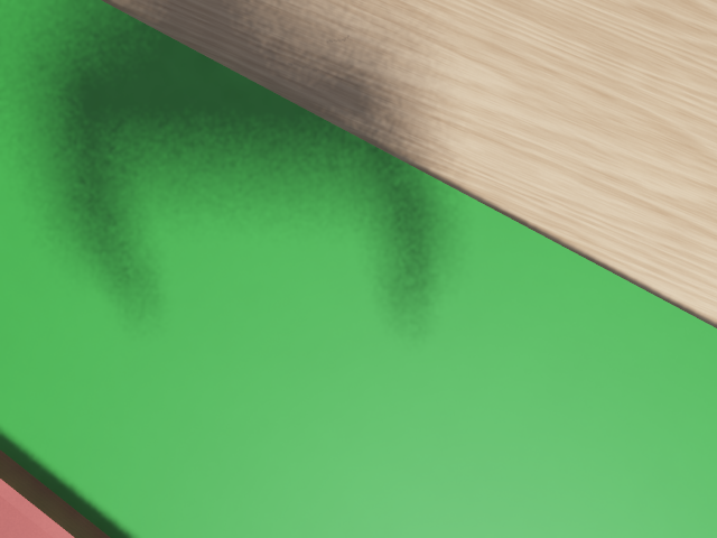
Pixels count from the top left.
The distance between the lens and pixel (524, 253) is 22 cm.
Measured from the camera, pixel (136, 427) is 22 cm away.
Pixel (412, 461) has a depth from the camera of 22 cm.
Looking through the camera, pixel (315, 116) is about 21 cm away.
Taking depth into account, pixel (392, 506) and pixel (524, 253) are 10 cm apart.
Between pixel (227, 362) and pixel (315, 116), the distance is 9 cm.
Pixel (301, 369) lies at roughly 22 cm from the camera.
